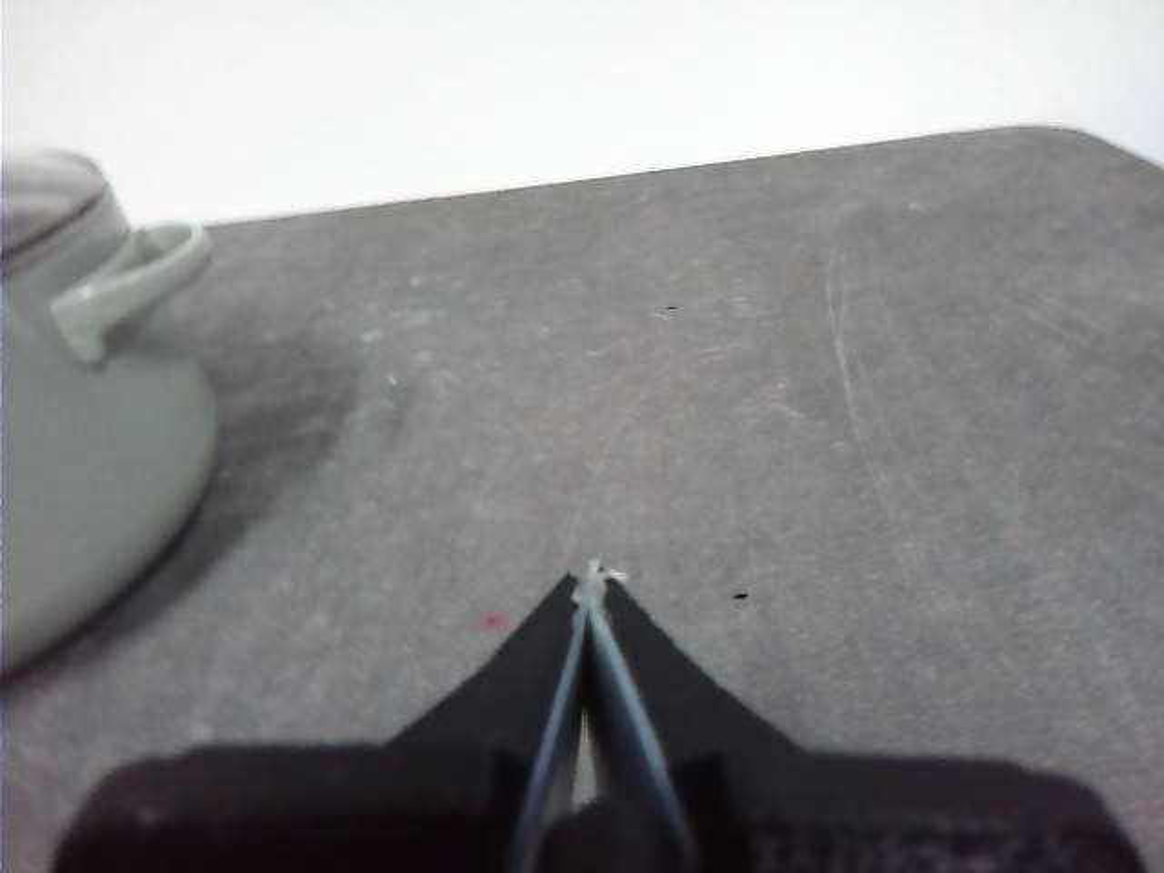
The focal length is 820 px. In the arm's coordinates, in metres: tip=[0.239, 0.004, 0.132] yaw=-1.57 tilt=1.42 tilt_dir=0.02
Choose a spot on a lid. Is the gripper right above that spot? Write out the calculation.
Lid: at (50, 186)
Spot straight below the gripper: below the image
Offset right in the image ≈ -0.219 m
Offset up in the image ≈ 0.248 m
Image right, in the arm's axes = (cos(yaw), sin(yaw)) = (cos(-1.57), sin(-1.57)) = (0.001, -1.000)
Image up, in the arm's axes = (-sin(yaw), cos(yaw)) = (1.000, 0.001)
Move = offset right × image right + offset up × image up = -0.219 × (0.001, -1.000) + 0.248 × (1.000, 0.001) = (0.248, 0.219) m
Goal = tip + move = (0.239, 0.004) + (0.248, 0.219) = (0.487, 0.223) m
Length of the move = √(0.248² + 0.219²) = 0.331 m
Lined up (within 0.02 m)? 0.331 ≥ 0.02, so no
